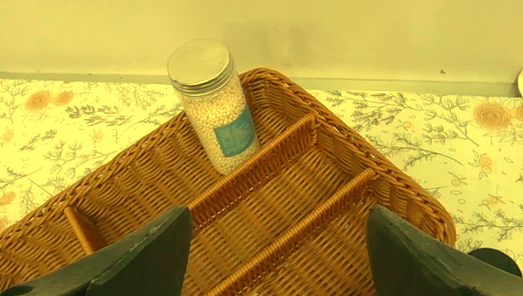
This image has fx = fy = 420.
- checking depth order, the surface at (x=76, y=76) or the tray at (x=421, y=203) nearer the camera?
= tray at (x=421, y=203)
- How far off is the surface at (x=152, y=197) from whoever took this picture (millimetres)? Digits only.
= 476
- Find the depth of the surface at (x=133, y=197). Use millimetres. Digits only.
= 477
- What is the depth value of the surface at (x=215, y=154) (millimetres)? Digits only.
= 434
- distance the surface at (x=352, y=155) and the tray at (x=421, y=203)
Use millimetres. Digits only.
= 84
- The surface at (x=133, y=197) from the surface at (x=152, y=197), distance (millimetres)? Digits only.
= 22
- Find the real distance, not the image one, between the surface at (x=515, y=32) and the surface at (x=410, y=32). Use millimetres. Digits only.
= 114
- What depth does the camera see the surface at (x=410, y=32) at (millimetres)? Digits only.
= 481
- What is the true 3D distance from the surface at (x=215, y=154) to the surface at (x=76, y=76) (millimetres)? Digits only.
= 334
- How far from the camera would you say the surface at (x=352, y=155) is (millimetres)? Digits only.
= 413
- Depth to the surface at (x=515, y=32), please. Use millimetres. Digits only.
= 453
